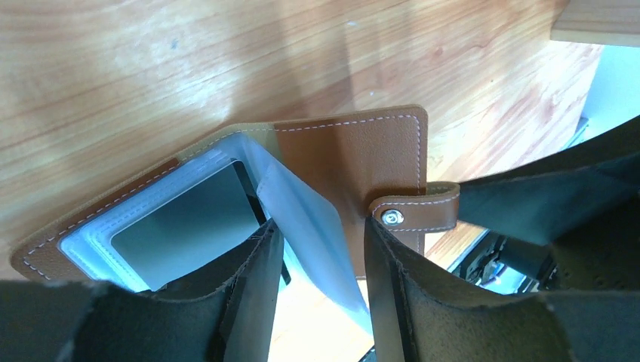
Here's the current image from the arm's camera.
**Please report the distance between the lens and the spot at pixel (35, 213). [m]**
approx. 0.10 metres

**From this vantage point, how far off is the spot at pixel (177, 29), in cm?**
approx. 11 centimetres

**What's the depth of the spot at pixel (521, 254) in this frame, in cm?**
approx. 42 centimetres

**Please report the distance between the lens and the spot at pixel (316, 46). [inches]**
approx. 6 inches

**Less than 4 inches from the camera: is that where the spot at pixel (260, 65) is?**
no

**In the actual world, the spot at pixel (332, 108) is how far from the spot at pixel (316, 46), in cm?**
approx. 3 centimetres

